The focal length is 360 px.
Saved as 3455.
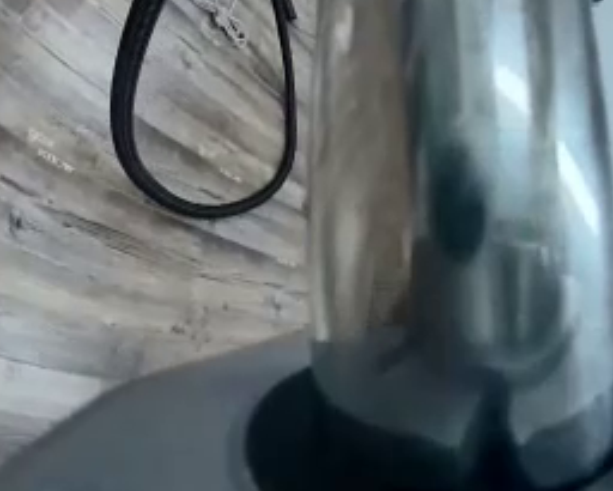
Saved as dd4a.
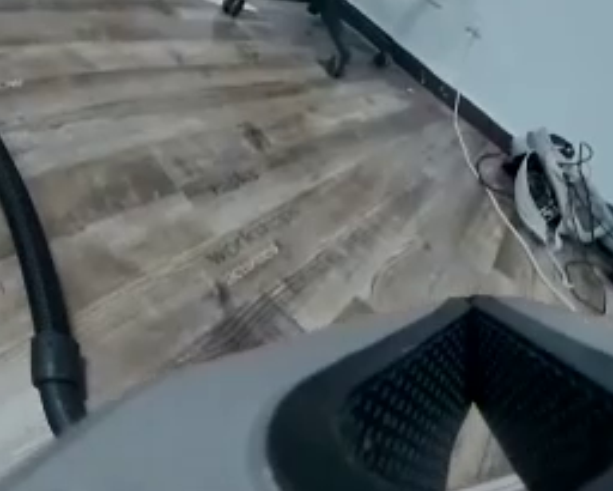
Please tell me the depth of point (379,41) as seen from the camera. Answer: approximately 143.1 cm
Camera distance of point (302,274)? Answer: approximately 58.5 cm
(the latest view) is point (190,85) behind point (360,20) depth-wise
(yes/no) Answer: no
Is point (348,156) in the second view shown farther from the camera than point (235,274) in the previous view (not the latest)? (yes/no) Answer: no
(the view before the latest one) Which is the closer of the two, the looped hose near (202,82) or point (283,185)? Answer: the looped hose near (202,82)
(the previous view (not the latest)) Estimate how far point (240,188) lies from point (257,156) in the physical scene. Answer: approximately 13.6 cm
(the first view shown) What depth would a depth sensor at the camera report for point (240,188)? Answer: approximately 118.3 cm
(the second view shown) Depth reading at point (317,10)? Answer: approximately 110.9 cm
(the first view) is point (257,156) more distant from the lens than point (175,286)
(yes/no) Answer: yes
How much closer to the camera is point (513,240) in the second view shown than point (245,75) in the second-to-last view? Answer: 34.0 cm
